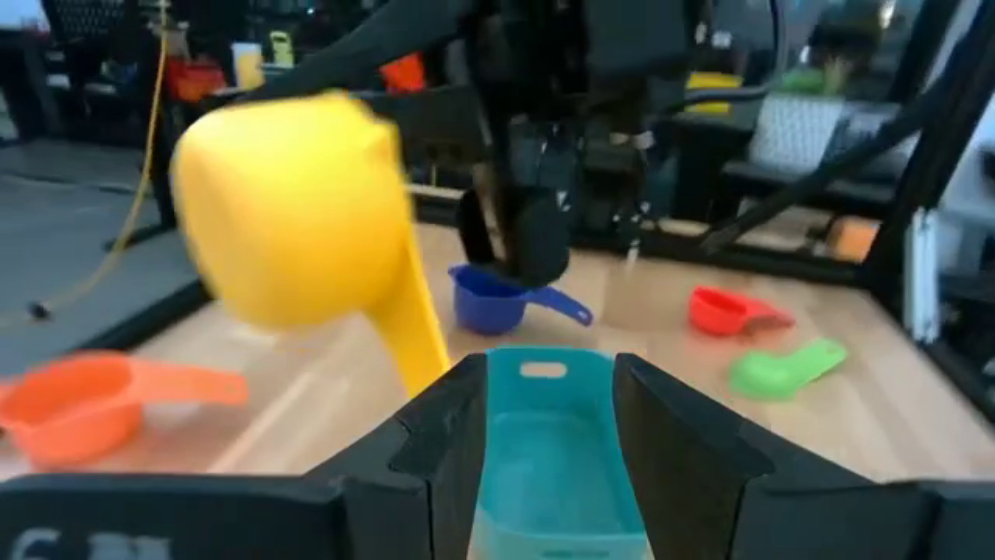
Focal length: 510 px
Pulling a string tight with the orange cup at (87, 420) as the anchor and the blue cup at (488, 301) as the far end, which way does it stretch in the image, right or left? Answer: right
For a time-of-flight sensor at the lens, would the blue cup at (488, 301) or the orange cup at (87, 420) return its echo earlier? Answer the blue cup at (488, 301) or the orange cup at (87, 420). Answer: the orange cup
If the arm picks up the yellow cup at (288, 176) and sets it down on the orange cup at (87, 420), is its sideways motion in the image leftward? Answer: yes
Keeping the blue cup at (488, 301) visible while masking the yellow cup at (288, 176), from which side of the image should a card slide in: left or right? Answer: left
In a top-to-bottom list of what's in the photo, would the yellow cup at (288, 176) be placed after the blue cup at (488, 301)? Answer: no
